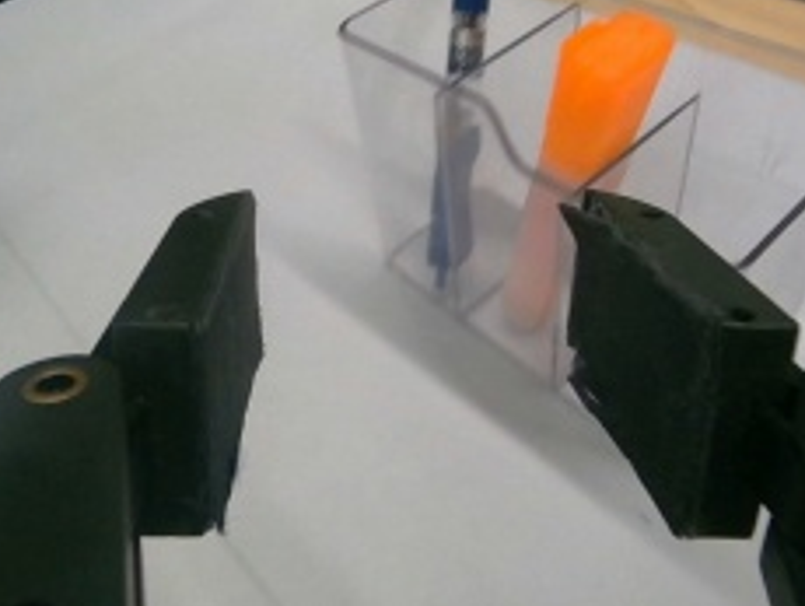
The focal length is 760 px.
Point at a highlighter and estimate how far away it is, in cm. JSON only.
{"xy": [614, 50], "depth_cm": 18.6}
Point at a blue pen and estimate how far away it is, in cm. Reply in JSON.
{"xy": [449, 236], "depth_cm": 23.9}
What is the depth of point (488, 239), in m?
0.220
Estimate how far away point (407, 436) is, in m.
0.235
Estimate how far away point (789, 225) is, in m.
0.163
